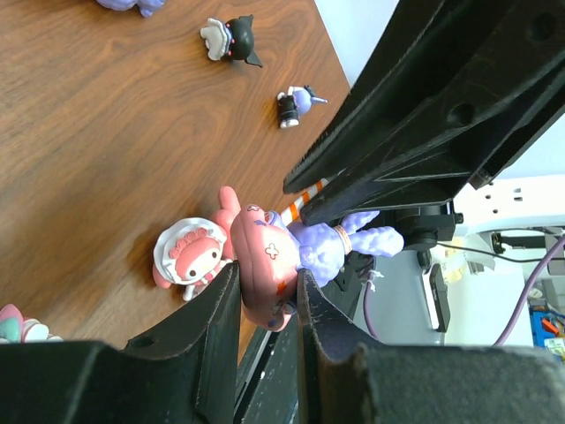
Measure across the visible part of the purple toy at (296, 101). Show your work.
Actual size ≈ 5.2 cm
Opposite edges: (278, 116), (312, 90)
Apparent size = √((312 - 278)² + (116 - 90)²) = 43 px
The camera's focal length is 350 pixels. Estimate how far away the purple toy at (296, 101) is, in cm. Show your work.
Distance from the camera = focal length · actual size / apparent size = 350 · 5.2 / 43 = 42.3 cm
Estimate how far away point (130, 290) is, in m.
0.23
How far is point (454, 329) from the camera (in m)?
0.97
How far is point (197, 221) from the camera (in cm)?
24.5
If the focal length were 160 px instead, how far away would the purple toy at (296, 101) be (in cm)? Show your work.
Distance from the camera = focal length · actual size / apparent size = 160 · 5.2 / 43 = 19.3 cm
